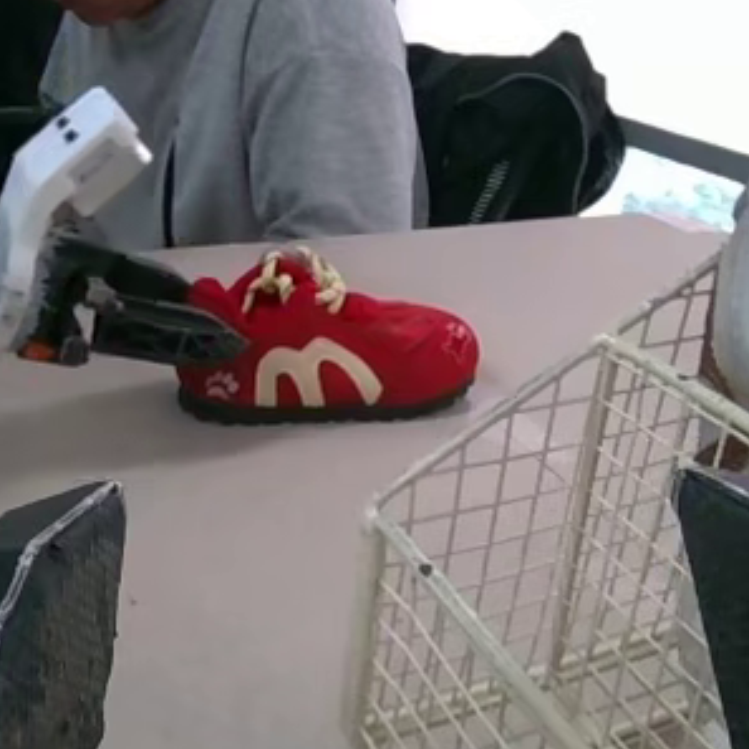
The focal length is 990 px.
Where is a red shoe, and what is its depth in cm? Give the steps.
Position in the image: (334, 354)
Opposite edges: (327, 266), (327, 419)
Size in pixels = 419 - 266 = 153 px
Actual size ≈ 7.6 cm
Depth = focal length · actual size / size in pixels = 990 · 7.6 / 153 = 49.2 cm
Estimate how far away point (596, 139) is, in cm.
97.6
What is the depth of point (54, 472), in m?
0.435
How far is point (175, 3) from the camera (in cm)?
86.4
